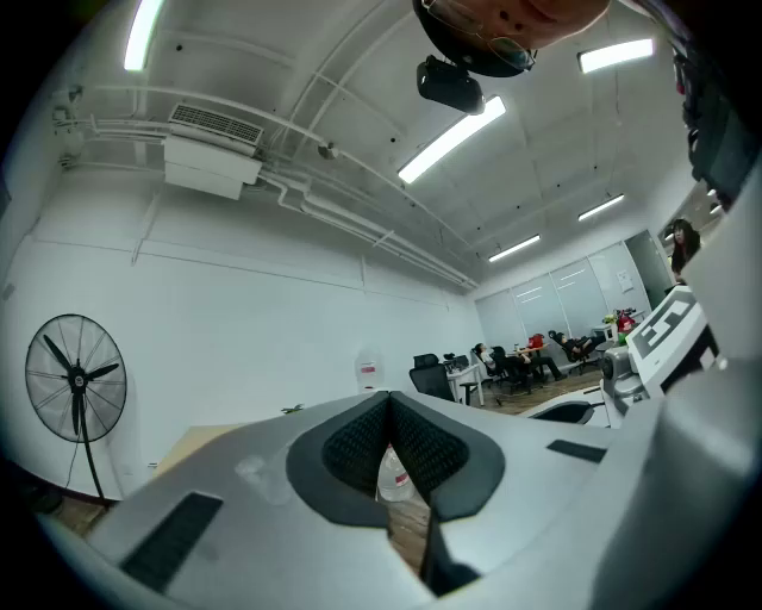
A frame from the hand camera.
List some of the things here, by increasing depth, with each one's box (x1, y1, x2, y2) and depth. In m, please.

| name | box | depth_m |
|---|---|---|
| black office chair | [410, 363, 477, 406] | 1.993 |
| black office chair | [493, 346, 532, 396] | 2.706 |
| white desk | [448, 363, 485, 406] | 3.229 |

